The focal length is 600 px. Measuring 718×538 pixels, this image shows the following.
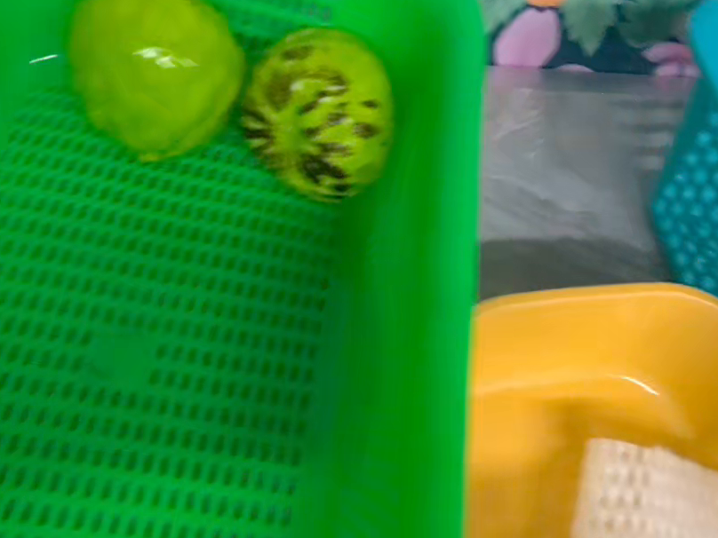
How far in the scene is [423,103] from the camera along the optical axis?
0.266 m

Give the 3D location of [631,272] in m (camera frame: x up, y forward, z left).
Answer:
(-0.002, 0.328, -0.155)

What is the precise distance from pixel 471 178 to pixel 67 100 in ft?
0.758

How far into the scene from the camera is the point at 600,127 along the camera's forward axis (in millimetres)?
383

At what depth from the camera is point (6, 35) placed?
0.323 metres

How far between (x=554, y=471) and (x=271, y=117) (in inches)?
7.86

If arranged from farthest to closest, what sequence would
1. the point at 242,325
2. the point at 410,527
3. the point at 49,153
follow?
the point at 49,153
the point at 242,325
the point at 410,527

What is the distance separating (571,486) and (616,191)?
0.179 m

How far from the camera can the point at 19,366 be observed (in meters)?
0.261

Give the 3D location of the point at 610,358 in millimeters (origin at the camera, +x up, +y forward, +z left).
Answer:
(-41, 278, -122)

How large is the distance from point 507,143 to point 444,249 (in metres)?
0.193

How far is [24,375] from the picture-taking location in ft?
0.853

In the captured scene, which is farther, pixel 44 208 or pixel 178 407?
pixel 44 208

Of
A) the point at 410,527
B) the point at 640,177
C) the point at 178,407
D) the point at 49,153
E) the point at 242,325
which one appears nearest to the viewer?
the point at 410,527

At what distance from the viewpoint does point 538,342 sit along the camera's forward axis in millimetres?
263

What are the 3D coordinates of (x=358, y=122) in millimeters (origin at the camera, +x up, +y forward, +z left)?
(59, 267, -1)

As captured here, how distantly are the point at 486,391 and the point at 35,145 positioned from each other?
251 millimetres

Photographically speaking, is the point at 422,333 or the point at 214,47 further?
the point at 214,47

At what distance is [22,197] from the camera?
30.1 cm

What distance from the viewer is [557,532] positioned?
0.816 feet

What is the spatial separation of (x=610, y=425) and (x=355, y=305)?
0.134m

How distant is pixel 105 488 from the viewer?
9.55 inches

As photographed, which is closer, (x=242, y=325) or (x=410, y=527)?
(x=410, y=527)
